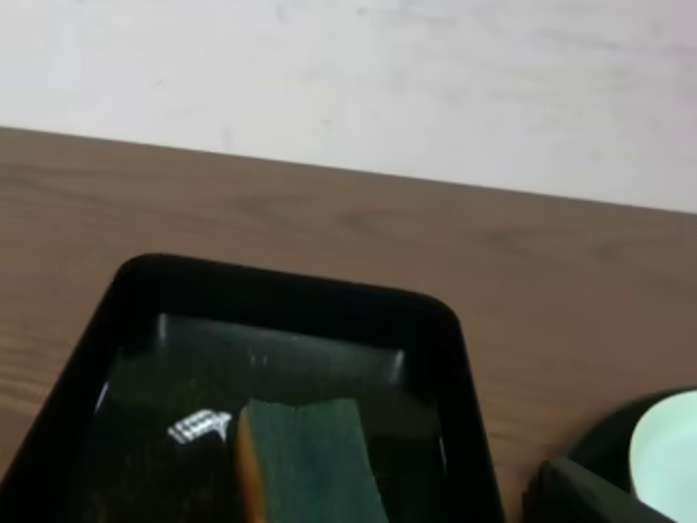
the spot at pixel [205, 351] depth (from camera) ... 35.8 cm
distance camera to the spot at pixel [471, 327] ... 43.2 cm
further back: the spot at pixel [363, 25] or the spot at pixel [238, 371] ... The spot at pixel [363, 25]
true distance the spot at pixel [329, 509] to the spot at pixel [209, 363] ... 12.4 cm
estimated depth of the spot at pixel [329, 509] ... 25.4 cm
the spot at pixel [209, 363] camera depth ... 35.0 cm
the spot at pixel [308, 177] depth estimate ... 58.4 cm
